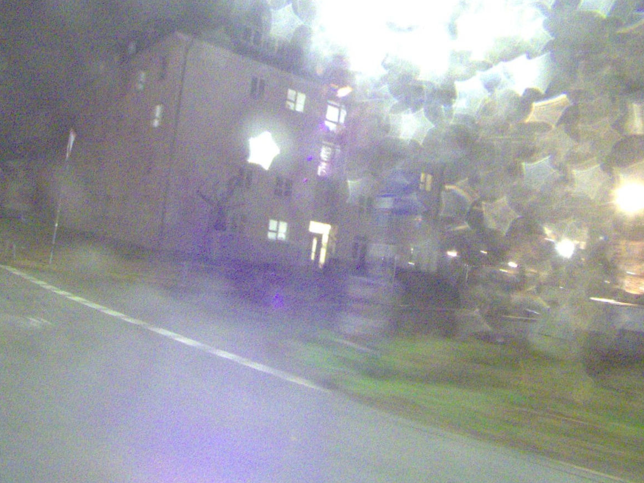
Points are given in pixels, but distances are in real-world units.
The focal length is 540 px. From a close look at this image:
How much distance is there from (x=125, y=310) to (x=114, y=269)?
23.4ft

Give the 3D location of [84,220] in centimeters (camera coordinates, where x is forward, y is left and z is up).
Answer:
(4192, 1884, 162)

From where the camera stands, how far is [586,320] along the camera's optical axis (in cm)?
827

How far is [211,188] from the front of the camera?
3145 centimetres

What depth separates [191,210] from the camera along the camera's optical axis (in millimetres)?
30757

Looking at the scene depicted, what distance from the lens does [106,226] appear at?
121 feet

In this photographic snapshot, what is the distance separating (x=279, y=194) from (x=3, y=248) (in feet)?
64.7

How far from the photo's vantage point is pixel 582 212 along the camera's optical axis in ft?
27.8

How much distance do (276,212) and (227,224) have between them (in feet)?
11.8

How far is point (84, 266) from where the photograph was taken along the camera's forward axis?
604 inches

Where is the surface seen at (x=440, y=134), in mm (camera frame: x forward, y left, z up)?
(7172, -1518, 1337)

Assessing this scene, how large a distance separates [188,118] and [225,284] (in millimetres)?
16252

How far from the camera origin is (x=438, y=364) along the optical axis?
852 cm

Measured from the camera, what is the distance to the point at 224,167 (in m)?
31.8

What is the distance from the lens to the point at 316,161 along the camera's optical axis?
3600 cm

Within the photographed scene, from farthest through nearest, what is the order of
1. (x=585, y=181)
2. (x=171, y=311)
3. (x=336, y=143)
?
(x=336, y=143), (x=171, y=311), (x=585, y=181)

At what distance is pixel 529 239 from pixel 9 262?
66.2 metres

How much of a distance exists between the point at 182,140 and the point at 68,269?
686 inches

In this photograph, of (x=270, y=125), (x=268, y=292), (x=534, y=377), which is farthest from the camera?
(x=270, y=125)

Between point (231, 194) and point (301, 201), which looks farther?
point (301, 201)

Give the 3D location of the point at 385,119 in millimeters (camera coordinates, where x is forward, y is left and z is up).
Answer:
(6568, -741, 1396)

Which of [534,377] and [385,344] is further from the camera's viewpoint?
[534,377]
